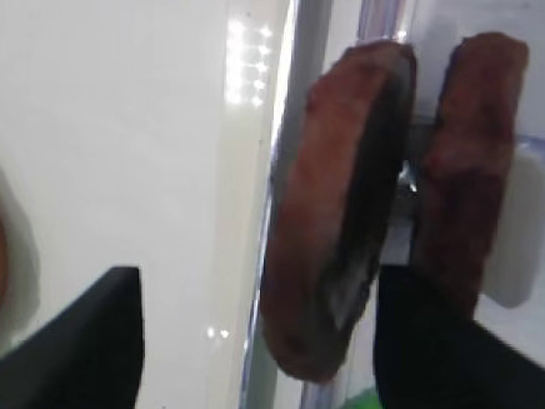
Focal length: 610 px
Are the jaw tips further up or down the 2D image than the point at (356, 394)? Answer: up
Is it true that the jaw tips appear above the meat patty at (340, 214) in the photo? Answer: no
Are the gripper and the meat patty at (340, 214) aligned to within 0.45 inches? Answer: no
